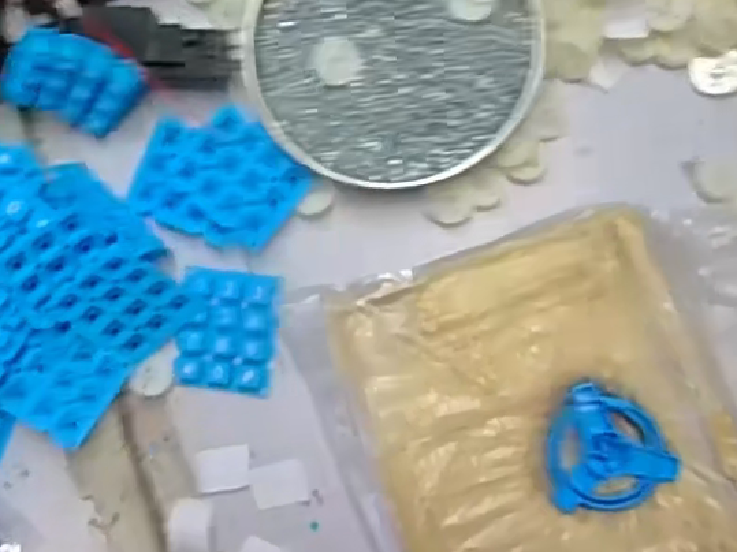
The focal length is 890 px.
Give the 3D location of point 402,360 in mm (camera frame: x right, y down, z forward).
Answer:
(15, 38, 404)

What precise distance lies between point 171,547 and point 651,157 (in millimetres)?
299

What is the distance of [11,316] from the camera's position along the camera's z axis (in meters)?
0.408

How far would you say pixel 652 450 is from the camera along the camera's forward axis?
39.9 centimetres

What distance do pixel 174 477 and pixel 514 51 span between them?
26.4cm

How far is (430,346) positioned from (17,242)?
0.194 m

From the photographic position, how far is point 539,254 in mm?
410

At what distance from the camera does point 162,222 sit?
44.1 cm

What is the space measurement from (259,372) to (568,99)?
0.203 meters

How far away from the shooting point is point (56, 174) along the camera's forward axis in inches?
16.86

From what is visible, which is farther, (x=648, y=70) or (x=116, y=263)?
(x=648, y=70)

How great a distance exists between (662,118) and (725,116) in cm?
2.9

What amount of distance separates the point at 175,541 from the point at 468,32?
28.2cm

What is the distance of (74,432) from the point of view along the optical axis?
16.26 inches

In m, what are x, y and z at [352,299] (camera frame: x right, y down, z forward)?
(-0.008, 0.011, 0.409)

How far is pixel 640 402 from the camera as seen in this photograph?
40.3 centimetres

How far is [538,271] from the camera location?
410 mm

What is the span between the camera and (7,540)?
0.421 m

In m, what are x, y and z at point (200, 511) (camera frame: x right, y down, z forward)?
(-0.082, 0.115, 0.429)
